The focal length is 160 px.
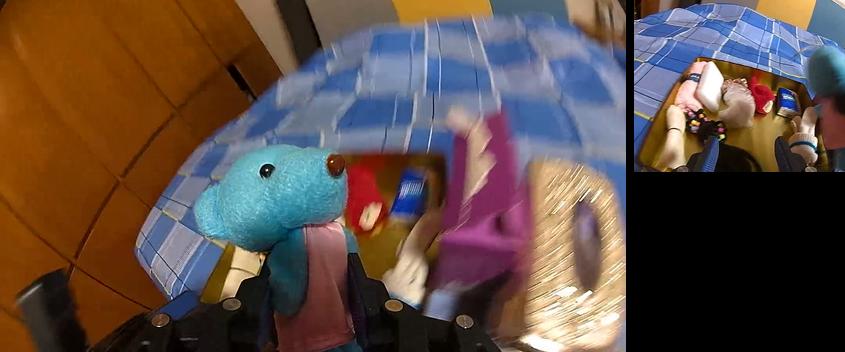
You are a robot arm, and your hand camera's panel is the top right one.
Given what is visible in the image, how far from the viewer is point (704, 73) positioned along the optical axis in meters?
0.31

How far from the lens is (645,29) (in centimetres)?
53.7

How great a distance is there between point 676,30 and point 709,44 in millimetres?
171

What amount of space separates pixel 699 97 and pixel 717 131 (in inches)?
2.94

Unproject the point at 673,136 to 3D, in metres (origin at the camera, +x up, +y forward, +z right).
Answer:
(-0.068, 0.199, -0.093)

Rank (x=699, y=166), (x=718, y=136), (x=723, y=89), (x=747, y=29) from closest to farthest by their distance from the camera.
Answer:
(x=699, y=166)
(x=718, y=136)
(x=723, y=89)
(x=747, y=29)

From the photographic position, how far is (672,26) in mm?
606

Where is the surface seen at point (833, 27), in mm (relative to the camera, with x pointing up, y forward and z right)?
(457, 970, 694)

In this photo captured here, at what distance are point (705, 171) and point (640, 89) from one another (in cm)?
30.6

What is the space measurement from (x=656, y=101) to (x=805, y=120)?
0.30m

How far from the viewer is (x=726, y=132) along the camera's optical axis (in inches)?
9.48

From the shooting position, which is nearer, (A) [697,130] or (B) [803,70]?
(A) [697,130]

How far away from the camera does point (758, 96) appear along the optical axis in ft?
1.06

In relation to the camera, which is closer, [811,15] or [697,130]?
[697,130]

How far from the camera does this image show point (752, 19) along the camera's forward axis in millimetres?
729

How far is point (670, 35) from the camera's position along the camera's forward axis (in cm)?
52.4

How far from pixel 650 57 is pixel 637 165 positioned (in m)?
0.32

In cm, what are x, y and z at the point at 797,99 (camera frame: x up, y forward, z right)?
(-3.0, 35.6, 13.7)

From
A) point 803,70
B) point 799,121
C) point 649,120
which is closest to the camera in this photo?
point 649,120

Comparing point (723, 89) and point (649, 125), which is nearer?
point (649, 125)

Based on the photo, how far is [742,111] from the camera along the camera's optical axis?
26.4 centimetres

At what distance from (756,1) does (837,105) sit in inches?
38.92

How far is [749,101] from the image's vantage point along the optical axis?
0.918ft
